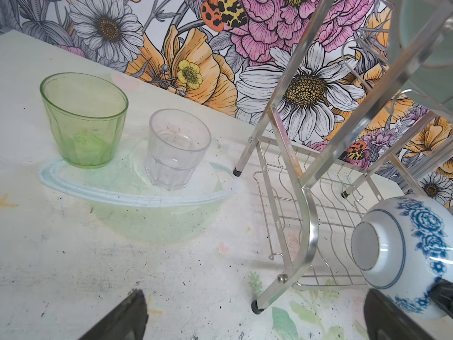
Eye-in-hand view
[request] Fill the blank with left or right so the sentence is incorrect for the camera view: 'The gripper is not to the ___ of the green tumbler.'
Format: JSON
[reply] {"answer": "right"}
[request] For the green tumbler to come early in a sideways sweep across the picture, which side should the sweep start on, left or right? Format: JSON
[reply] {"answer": "left"}
